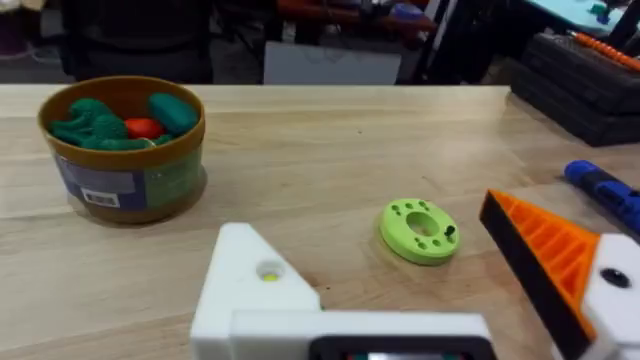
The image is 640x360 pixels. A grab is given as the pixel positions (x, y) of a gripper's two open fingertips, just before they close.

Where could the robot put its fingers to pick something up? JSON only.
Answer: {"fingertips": [[375, 253], [419, 229]]}

